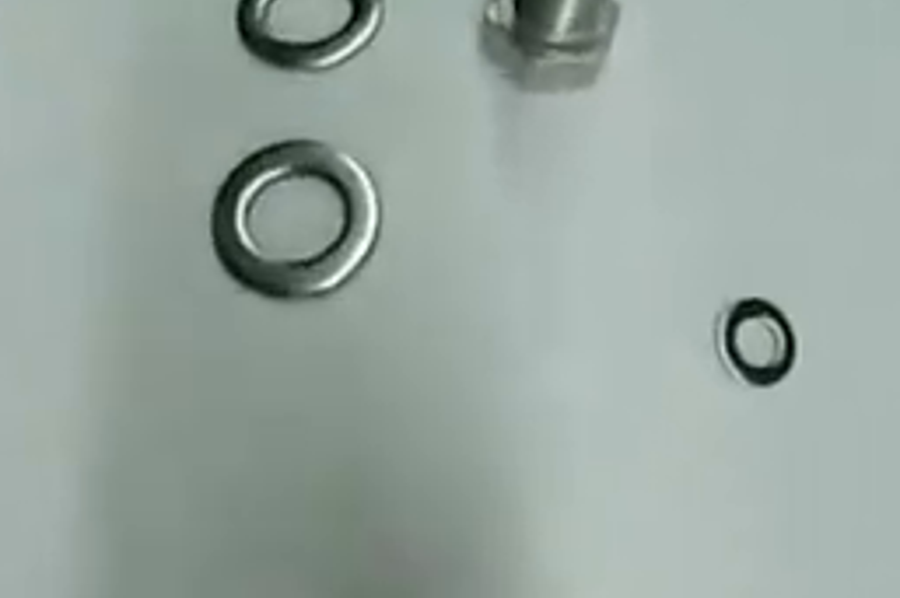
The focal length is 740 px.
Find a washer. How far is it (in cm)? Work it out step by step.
Location: (299, 159)
Opposite edges: (237, 278), (353, 162)
Size in the image = √((353 − 237)² + (278 − 162)²) = 164 px
True size ≈ 3.7 cm
Distance from the camera = focal length × true size ÷ size in the image = 740 × 3.7 ÷ 164 = 16.7 cm
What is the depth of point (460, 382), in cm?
15.0
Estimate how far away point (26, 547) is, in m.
0.147
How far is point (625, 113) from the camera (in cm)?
16.3
